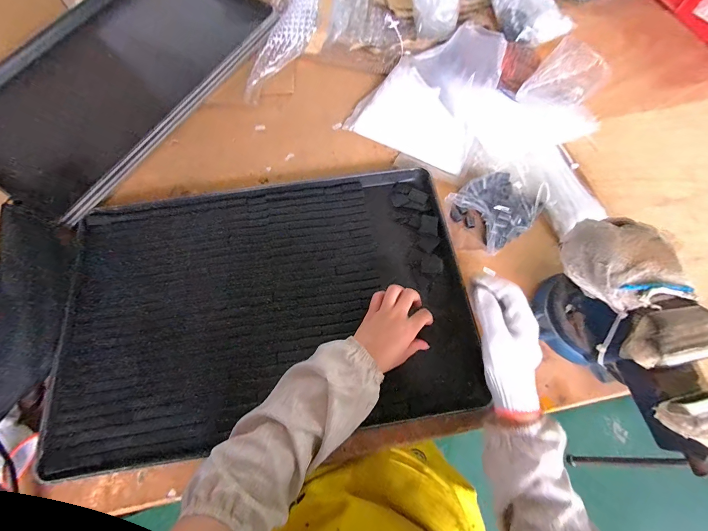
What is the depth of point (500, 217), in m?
0.50
